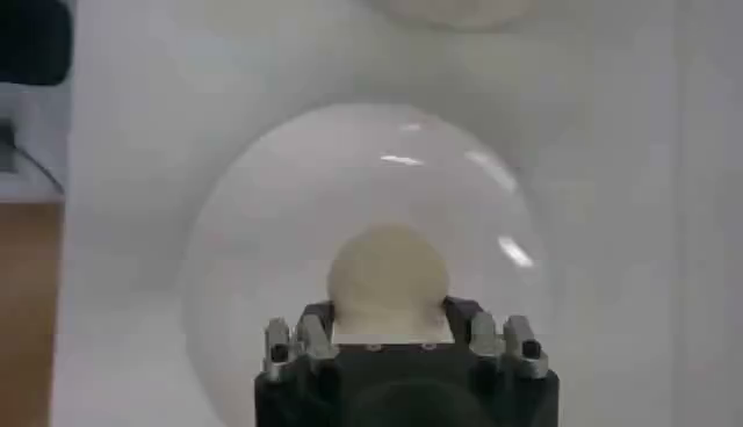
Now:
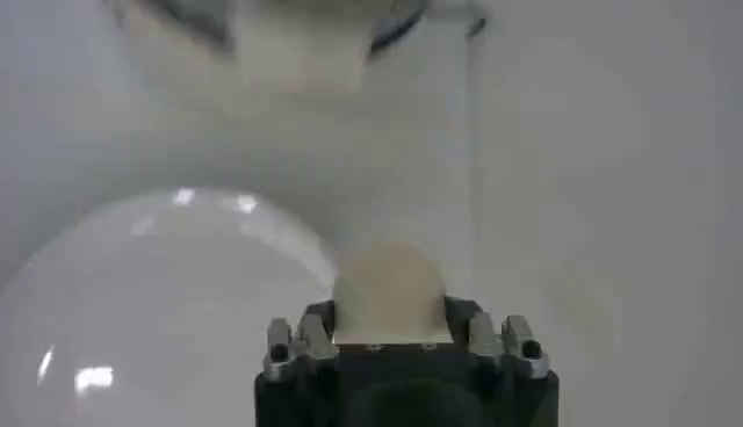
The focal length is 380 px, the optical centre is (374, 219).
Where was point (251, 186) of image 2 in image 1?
[435, 114]
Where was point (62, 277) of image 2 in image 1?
[257, 193]
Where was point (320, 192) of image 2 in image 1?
[506, 126]
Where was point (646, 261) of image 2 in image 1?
out of view
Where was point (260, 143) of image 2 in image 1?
[445, 67]
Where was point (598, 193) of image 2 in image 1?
out of view
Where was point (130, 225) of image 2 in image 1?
[321, 144]
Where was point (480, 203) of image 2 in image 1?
[685, 153]
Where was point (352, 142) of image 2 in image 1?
[541, 71]
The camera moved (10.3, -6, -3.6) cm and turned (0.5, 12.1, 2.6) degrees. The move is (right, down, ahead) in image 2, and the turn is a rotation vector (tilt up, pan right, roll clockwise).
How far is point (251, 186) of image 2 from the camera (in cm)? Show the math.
Match in image 1: (435, 114)
Lens distortion: small
Without the rotation = (435, 114) rotated by (-0.5, -12.1, -2.6) degrees = (350, 118)
Parallax in x = 350 − 251 = 99 px
Pixels from centre = 350 − 374 = -24 px
Depth = (focal length × move right − pixels from centre × move ahead) ÷ parallax = (380 × 10.3 − (-24) × (-3.6)) ÷ 99 = (3914 − 86.4) ÷ 99 = 3827.6 ÷ 99 = 38.7 cm
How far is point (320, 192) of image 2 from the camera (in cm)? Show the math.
Match in image 1: (506, 126)
Lens distortion: small
Without the rotation = (506, 126) rotated by (-0.5, -12.1, -2.6) degrees = (417, 130)
Parallax in x = 417 − 320 = 97 px
Pixels from centre = 417 − 374 = 43 px
Depth = (focal length × move right − pixels from centre × move ahead) ÷ parallax = (380 × 10.3 − 43 × (-3.6)) ÷ 97 = (3914 − (-154.8)) ÷ 97 = 4068.8 ÷ 97 = 41.9 cm
